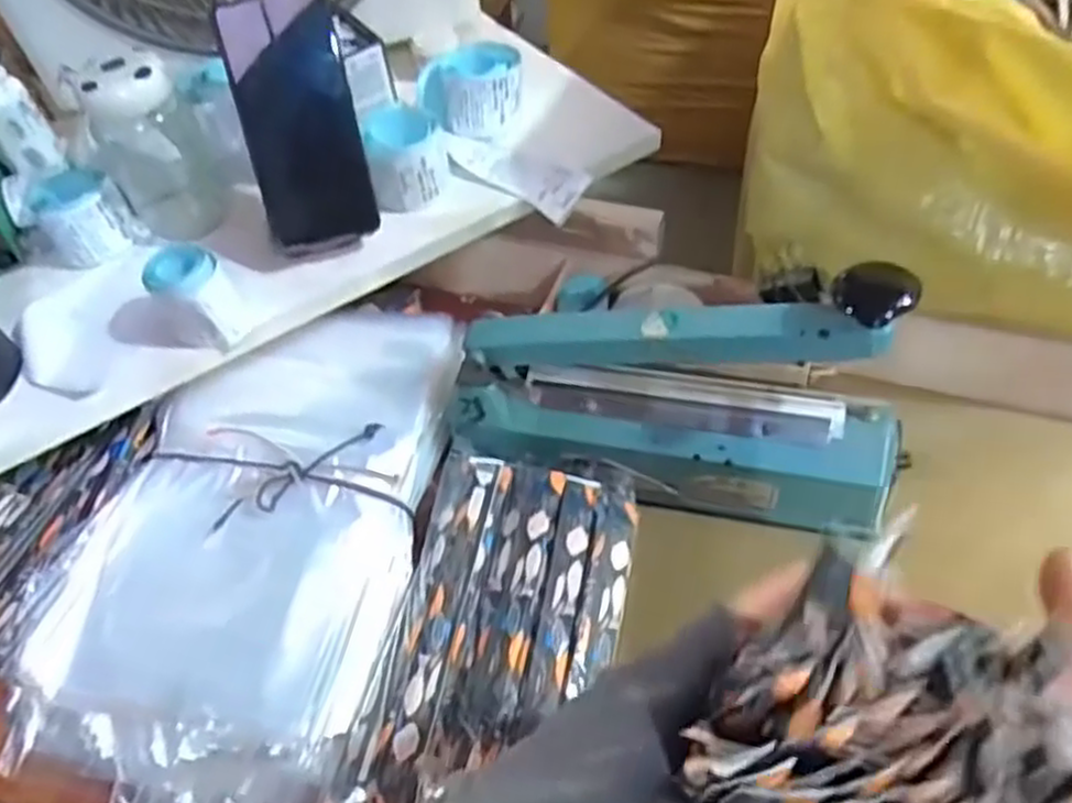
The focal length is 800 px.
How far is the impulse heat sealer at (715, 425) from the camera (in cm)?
52.8
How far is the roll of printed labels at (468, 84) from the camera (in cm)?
67.8
